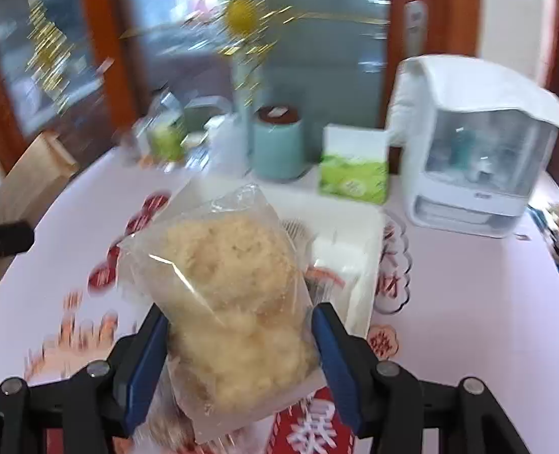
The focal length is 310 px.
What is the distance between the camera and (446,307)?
15.79 inches

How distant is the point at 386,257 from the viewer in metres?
0.476

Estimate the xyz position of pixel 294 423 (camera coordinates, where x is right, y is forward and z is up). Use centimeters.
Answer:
(2.2, 29.5, -21.8)

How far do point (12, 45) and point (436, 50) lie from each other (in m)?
1.286

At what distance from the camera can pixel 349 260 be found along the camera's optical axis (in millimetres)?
469

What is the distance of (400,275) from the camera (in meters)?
0.448

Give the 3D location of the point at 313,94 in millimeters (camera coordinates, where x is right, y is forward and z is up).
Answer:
(78, 612, 279)

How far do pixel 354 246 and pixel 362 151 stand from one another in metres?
0.198

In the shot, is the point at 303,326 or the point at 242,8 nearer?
the point at 303,326

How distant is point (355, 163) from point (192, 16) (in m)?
0.452

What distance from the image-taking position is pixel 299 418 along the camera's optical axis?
0.298m

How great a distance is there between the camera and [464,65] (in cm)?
34.8

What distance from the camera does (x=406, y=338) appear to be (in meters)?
0.370

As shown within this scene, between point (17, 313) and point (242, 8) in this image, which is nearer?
point (17, 313)

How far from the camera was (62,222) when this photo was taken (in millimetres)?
543

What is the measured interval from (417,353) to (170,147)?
2.020 ft

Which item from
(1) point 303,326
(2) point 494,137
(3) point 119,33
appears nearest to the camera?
(1) point 303,326

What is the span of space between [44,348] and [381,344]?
47.9 cm

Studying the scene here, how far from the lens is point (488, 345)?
34.9cm

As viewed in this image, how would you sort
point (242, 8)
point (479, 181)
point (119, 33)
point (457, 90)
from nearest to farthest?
point (457, 90)
point (479, 181)
point (242, 8)
point (119, 33)

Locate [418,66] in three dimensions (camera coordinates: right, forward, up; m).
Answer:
(0.226, 0.405, 0.248)

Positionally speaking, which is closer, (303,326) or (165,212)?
(303,326)

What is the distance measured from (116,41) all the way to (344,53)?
0.515 m
